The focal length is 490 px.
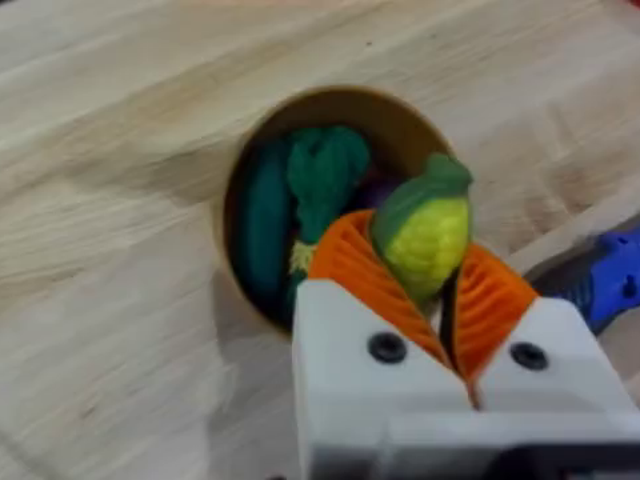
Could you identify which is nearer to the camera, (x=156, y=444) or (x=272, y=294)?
(x=272, y=294)

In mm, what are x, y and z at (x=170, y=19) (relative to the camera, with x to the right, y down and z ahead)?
(-115, -168, 365)

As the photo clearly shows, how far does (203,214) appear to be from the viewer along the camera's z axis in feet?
1.126

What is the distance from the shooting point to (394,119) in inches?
12.00

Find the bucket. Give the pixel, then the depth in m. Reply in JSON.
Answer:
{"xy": [394, 118], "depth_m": 0.304}

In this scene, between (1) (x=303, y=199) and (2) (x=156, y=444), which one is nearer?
(1) (x=303, y=199)

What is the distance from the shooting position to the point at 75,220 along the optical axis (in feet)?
1.050

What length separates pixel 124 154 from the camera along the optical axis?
1.105ft

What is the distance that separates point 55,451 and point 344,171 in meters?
0.250

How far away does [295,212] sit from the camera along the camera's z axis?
0.273 metres

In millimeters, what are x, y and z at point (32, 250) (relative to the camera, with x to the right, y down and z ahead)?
(-191, 7, 310)

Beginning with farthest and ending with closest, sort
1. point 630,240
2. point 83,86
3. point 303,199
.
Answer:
point 630,240, point 83,86, point 303,199

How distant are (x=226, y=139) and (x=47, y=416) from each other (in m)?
0.222

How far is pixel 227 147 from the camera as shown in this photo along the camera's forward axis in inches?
14.05

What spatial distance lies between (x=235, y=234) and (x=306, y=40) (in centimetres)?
19.8

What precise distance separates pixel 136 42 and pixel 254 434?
29.5 centimetres

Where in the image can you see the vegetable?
(427, 236)

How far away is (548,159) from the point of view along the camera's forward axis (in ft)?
1.400

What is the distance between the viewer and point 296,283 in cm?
26.7
